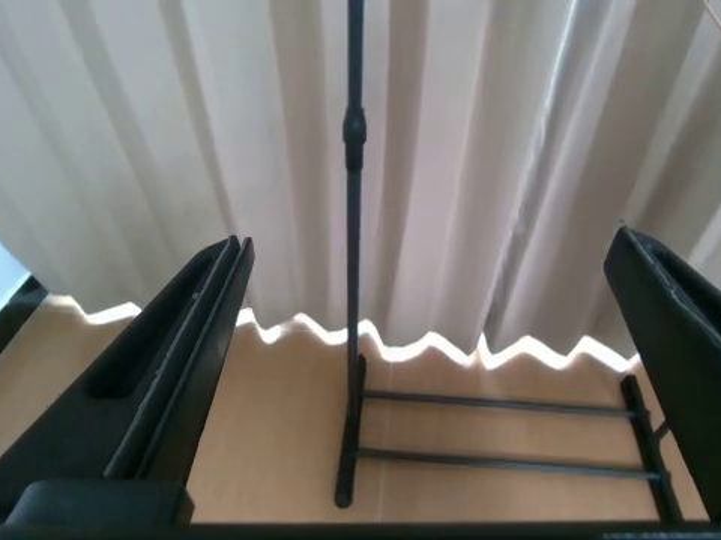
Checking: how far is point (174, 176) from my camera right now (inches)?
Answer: around 44.2 inches
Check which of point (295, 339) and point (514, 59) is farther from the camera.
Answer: point (295, 339)
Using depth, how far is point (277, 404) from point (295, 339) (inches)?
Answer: around 8.7 inches
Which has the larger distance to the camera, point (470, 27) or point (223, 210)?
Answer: point (223, 210)
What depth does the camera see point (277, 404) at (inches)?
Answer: around 52.2 inches
